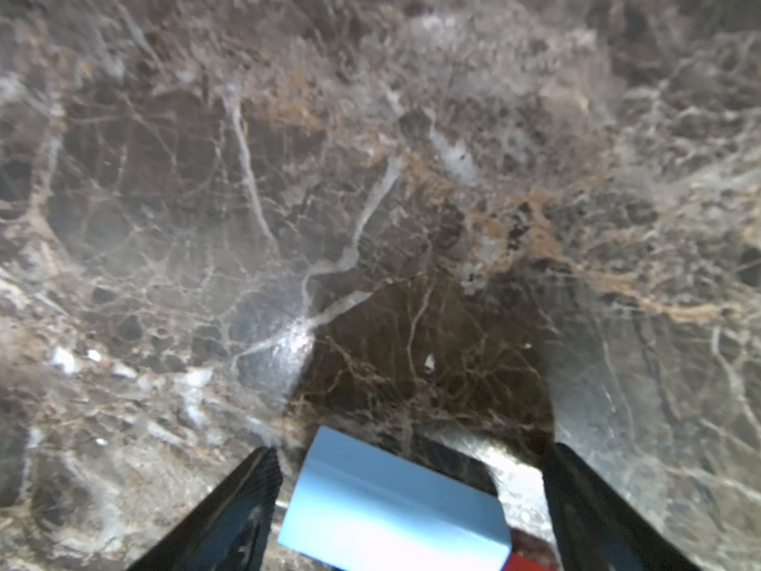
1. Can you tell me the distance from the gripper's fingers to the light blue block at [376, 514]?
The light blue block at [376, 514] is located 16 millimeters from the end effector's fingertips.
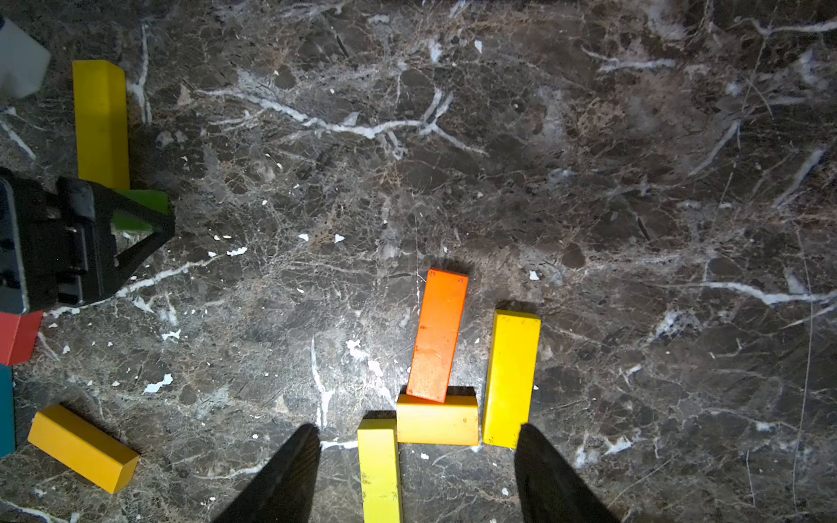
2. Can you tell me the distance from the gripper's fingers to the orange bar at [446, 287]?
The orange bar at [446, 287] is located 121 millimeters from the end effector's fingertips.
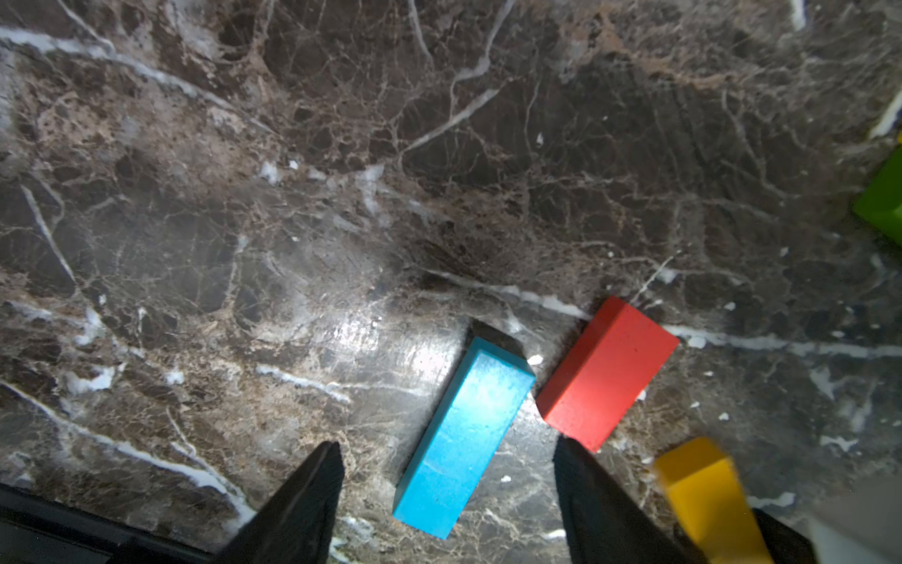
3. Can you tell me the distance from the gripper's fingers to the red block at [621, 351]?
The red block at [621, 351] is located 88 millimeters from the end effector's fingertips.
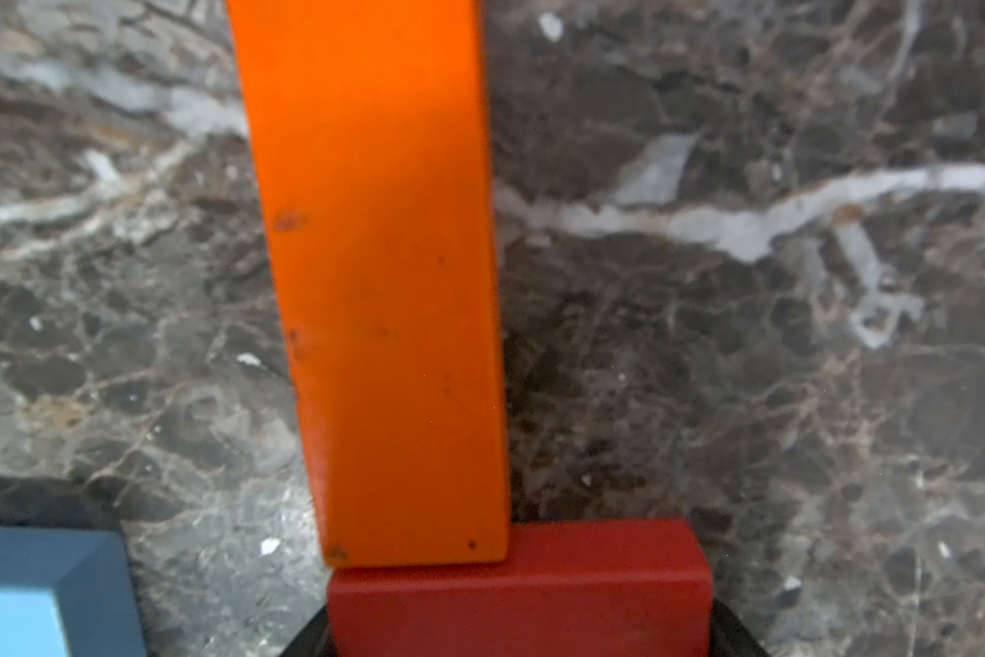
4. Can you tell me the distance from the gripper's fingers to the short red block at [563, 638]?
The short red block at [563, 638] is located 17 millimeters from the end effector's fingertips.
